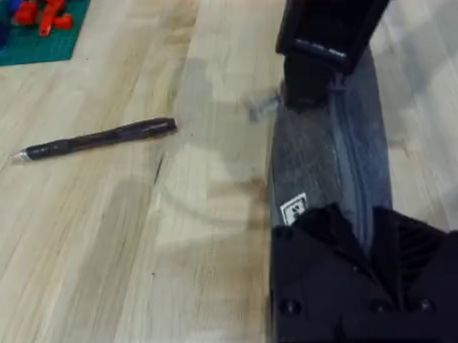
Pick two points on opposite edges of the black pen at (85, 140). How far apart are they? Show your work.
Actual size ≈ 14.9 cm
Edge pixels: (10, 156), (175, 123)
Size in pixels = sqrt((175 - 10)^2 + (156 - 123)^2) = 168 px
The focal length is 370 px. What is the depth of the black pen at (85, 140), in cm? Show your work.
Distance from the camera = focal length * actual size / size in pixels = 370 * 14.9 / 168 = 32.8 cm
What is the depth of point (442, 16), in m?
0.434
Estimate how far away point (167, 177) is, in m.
0.305
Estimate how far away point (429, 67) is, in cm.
37.8
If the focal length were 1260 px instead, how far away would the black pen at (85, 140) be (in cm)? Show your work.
Distance from the camera = focal length * actual size / size in pixels = 1260 * 14.9 / 168 = 111.8 cm
